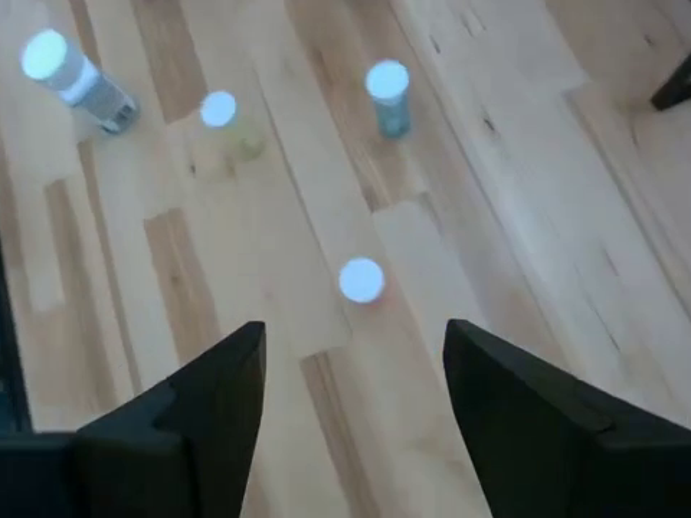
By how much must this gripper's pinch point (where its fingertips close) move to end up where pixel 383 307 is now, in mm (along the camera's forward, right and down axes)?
(225, 24, 15)

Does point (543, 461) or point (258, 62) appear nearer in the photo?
point (543, 461)

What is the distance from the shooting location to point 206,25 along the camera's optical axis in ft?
1.344

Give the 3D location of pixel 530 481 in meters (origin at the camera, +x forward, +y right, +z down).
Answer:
(0.074, 0.029, 0.034)

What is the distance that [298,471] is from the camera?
32.3 cm

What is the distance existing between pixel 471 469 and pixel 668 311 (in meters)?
0.159

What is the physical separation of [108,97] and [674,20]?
42.2 cm

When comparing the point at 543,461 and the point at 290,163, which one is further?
the point at 290,163

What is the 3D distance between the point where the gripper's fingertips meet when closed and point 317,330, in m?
0.234

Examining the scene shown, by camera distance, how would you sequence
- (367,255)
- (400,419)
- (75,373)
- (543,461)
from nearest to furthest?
1. (543,461)
2. (400,419)
3. (367,255)
4. (75,373)

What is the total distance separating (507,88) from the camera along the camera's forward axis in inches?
13.75

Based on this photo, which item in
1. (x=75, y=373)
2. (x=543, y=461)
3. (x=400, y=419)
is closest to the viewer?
(x=543, y=461)

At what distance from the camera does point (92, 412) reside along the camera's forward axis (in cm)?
35.9

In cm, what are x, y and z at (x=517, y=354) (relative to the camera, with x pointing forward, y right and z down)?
(8.8, 3.2, 1.8)

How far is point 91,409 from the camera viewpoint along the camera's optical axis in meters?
0.359

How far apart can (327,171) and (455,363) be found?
0.915ft

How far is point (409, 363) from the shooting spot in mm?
325

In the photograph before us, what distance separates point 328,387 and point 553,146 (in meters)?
0.231

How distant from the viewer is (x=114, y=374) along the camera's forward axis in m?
0.361

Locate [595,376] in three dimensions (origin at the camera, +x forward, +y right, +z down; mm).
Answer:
(304, 157, 74)

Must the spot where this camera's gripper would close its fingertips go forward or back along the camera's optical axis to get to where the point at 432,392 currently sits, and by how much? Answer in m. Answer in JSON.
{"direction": "forward", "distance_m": 0.209}

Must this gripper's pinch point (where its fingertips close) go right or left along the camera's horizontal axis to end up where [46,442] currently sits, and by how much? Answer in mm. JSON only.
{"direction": "left", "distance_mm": 26}

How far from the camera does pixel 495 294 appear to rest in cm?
32.3

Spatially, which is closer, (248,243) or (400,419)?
(400,419)

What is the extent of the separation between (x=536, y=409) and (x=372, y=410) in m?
0.264

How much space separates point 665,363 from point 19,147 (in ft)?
1.803

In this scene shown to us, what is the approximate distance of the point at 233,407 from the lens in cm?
7.8
